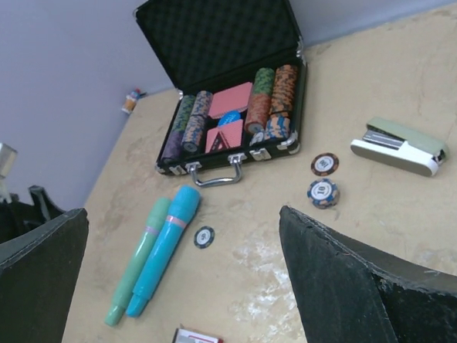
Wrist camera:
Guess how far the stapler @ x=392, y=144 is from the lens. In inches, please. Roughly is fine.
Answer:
16in.
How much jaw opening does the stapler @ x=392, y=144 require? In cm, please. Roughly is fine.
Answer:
5cm.
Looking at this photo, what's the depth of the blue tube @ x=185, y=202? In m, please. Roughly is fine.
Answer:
0.58m.
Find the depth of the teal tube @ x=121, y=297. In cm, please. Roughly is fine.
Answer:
56cm.
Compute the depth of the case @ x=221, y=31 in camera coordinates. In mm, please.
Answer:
654mm.
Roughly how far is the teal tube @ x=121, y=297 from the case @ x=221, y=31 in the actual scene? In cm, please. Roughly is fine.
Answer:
53cm.
